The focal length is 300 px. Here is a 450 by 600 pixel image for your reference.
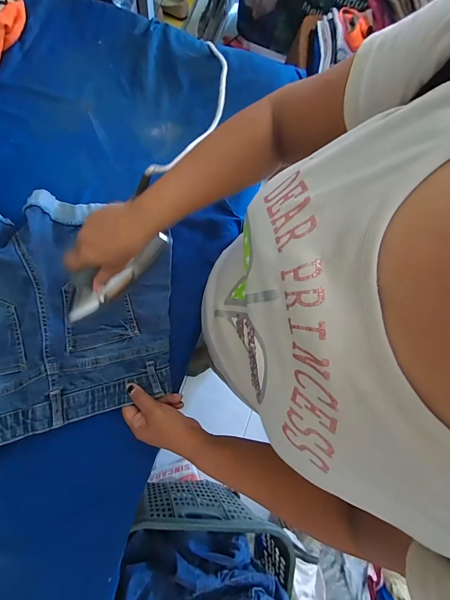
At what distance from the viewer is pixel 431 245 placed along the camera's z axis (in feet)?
0.53

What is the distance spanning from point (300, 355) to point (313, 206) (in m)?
0.10

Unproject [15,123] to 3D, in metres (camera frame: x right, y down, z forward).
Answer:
(-0.374, -0.316, 0.463)

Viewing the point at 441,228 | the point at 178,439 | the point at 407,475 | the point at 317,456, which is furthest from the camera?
the point at 178,439

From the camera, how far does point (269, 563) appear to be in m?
0.84

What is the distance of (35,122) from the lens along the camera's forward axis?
47.4cm

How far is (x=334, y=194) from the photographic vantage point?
20.1cm

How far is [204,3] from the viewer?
131.7 centimetres

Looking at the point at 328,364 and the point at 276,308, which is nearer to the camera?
the point at 328,364

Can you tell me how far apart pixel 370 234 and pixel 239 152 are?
0.21m

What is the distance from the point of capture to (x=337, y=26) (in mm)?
918

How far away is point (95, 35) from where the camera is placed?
0.50 meters

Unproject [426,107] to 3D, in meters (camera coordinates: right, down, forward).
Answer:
(0.107, -0.107, 0.171)

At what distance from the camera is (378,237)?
0.593ft

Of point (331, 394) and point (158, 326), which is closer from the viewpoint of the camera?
point (331, 394)

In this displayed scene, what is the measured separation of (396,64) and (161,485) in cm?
99.8

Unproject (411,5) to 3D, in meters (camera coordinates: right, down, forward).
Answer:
(0.440, -0.719, 0.736)

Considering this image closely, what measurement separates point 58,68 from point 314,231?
0.61 m

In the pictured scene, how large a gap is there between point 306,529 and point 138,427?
0.23m

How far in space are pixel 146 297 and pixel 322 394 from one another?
330mm

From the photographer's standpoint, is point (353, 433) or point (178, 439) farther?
point (178, 439)

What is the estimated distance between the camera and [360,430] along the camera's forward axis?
0.19 m

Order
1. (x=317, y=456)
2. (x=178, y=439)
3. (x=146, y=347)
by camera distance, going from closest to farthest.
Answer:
(x=317, y=456)
(x=178, y=439)
(x=146, y=347)
